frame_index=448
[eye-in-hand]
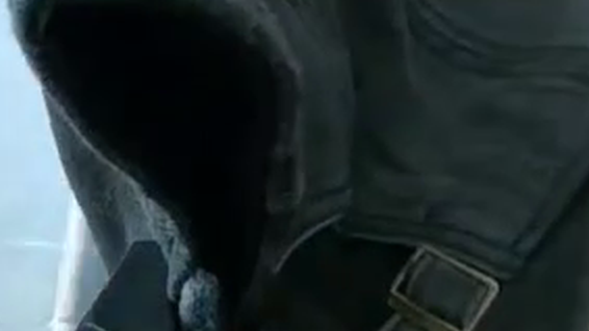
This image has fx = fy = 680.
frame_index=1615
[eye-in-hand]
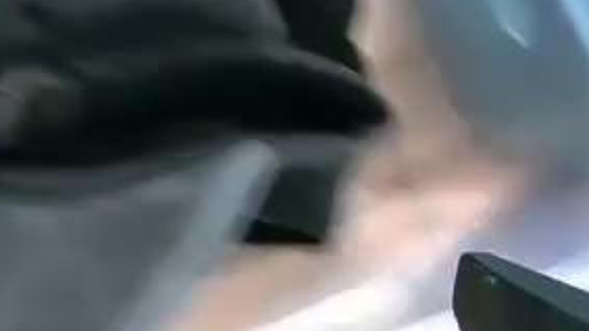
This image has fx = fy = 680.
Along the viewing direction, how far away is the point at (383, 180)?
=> 0.280 meters
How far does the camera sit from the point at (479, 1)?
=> 0.285 meters
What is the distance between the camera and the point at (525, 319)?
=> 0.097 meters
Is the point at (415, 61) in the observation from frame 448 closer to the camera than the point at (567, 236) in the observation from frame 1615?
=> yes
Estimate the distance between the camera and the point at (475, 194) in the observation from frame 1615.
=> 0.285 meters
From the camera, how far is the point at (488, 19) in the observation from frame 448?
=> 0.195 meters
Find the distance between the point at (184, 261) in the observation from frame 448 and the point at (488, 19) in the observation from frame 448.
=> 0.133 meters
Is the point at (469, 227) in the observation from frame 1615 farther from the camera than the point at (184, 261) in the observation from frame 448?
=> yes
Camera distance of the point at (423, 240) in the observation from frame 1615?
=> 0.281 meters
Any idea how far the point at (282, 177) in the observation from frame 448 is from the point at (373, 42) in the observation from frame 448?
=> 0.092 meters
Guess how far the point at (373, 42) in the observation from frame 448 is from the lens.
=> 0.182 meters
